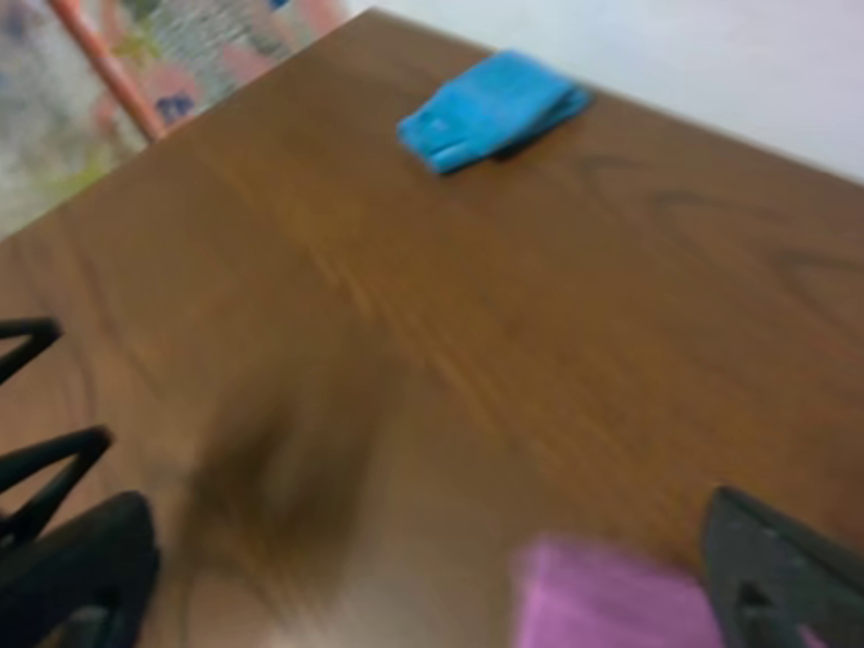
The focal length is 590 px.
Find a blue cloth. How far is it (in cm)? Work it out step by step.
Position in the image: (510, 98)
Edge pixels: (413, 152), (555, 73)
Size in the image = √((555 - 413)² + (152 - 73)²) = 162 px
Real size ≈ 16.3 cm
Distance from the camera = focal length · real size / size in the image = 590 · 16.3 / 162 = 59.4 cm
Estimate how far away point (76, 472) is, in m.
0.296
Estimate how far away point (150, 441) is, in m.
0.493
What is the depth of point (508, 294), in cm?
48.3
